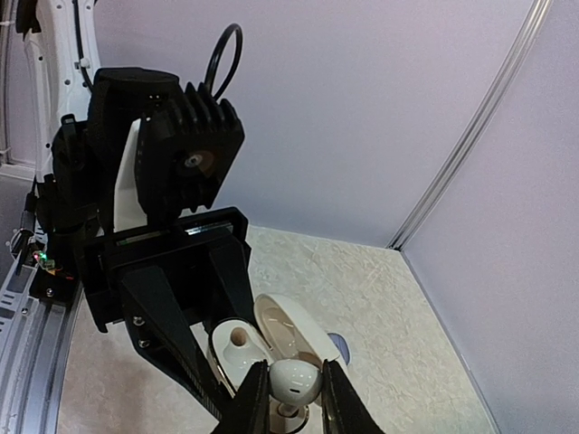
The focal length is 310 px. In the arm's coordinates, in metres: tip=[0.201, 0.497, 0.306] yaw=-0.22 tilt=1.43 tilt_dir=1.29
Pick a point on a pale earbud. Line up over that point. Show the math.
Pale earbud: pixel (294, 379)
Going straight down, the gripper lands at: (294, 374)
Gap right in the picture: about -0.004 m
Gap up in the picture: about -0.007 m
Picture right, in the arm's axes = (cos(yaw), sin(yaw)) = (cos(-0.22), sin(-0.22)) = (0.976, -0.218)
Picture up, in the arm's axes = (-sin(yaw), cos(yaw)) = (0.218, 0.976)
Move = gap right * picture right + gap up * picture up = -0.004 * (0.976, -0.218) + (-0.007) * (0.218, 0.976) = (-0.005, -0.006) m
New position = tip + move = (0.201, 0.497) + (-0.005, -0.006) = (0.196, 0.491) m
Distance to move = sqrt((-0.005)^2 + (-0.006)^2) = 0.008 m
Already lined up (within 0.02 m)? 0.008 < 0.02, so yes
